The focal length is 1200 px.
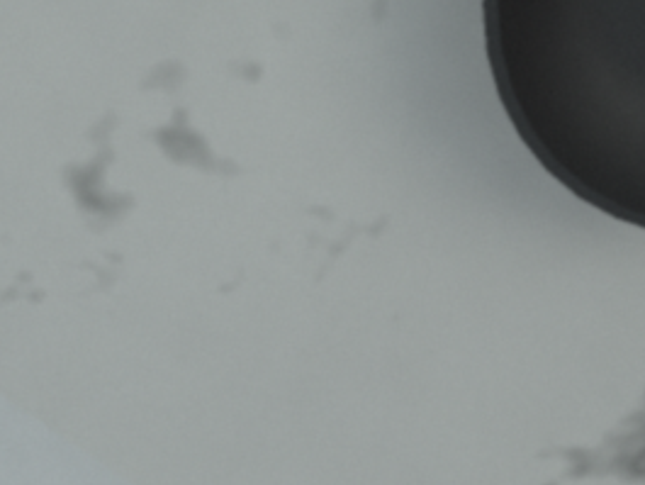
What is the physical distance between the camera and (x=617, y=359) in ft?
1.02

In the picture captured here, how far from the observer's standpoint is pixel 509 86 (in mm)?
248

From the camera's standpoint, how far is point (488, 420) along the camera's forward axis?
320 millimetres

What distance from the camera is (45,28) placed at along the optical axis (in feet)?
0.86

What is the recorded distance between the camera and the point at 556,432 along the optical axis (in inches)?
12.70

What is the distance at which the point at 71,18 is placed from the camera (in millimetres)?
260

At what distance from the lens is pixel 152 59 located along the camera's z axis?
0.873 ft

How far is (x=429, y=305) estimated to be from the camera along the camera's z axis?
30.1 cm
